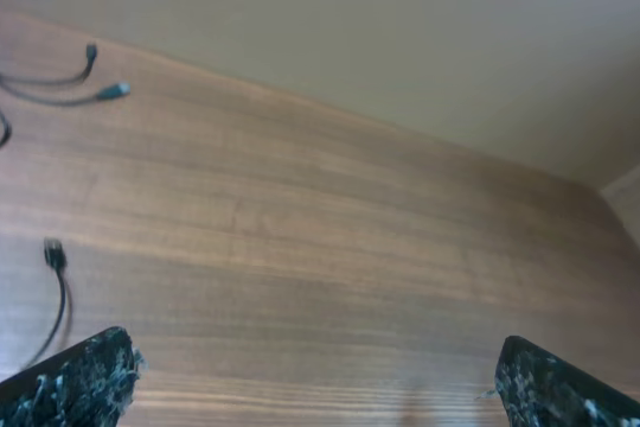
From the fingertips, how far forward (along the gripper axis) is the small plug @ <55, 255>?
approximately 9.6 in

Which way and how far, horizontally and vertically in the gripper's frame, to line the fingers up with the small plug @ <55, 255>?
left by 10.2 in; down by 5.0 in

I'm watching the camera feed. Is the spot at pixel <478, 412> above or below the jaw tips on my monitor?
below

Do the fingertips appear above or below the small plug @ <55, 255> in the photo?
below

